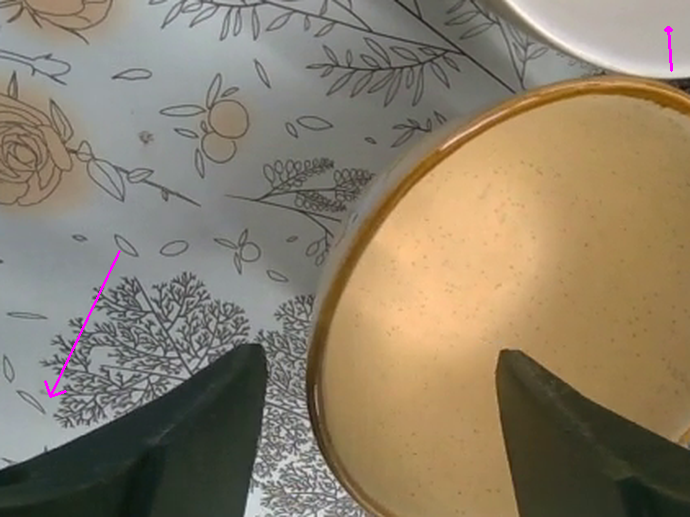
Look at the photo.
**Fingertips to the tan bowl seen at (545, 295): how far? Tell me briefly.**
Roughly 6.7 cm.

